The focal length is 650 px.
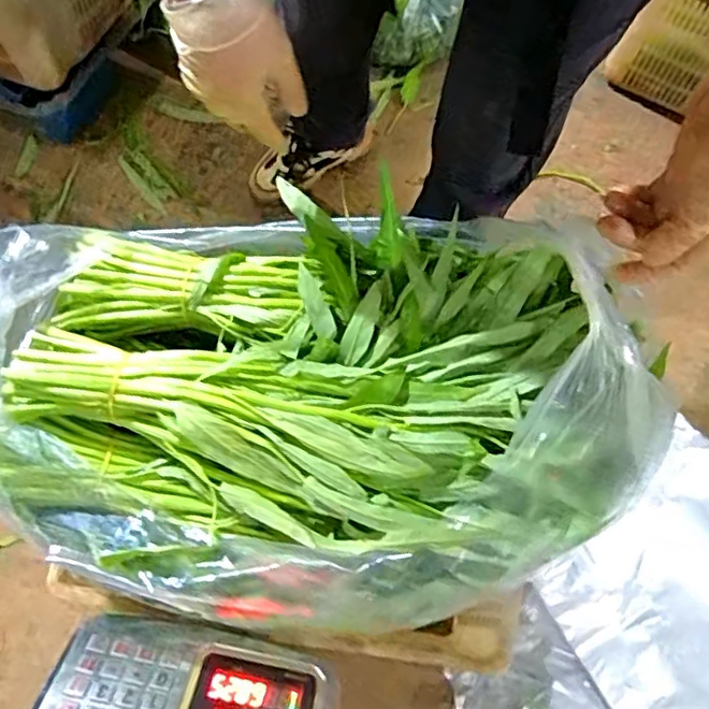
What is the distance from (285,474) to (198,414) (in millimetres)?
84

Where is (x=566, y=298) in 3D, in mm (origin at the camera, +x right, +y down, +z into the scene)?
(177, -50, 550)

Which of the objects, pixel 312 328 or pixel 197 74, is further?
pixel 312 328

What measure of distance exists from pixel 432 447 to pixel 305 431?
0.100 meters

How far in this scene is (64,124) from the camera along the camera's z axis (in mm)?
1065

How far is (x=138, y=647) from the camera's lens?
581 mm

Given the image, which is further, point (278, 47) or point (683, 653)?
point (683, 653)

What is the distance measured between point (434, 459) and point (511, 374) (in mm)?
91

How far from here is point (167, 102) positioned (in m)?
1.200

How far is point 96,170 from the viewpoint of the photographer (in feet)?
3.778

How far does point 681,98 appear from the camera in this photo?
108.6 cm

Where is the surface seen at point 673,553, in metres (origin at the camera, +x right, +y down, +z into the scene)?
(0.445, 0.275, 0.939)

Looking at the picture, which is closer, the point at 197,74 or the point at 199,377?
the point at 197,74

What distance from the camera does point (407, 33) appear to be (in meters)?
1.222

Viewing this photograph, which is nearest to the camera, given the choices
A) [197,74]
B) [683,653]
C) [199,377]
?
[197,74]

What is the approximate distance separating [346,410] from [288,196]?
214mm

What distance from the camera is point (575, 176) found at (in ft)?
3.846

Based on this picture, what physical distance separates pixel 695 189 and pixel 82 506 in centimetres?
50.5

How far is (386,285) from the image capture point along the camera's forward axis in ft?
1.832

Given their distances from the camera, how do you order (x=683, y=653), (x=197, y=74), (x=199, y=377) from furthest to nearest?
1. (x=683, y=653)
2. (x=199, y=377)
3. (x=197, y=74)

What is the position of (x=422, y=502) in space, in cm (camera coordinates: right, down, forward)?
(5.3, 11.4, 52.0)

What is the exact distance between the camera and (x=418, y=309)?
54.6 cm

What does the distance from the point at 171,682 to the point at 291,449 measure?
0.769 ft
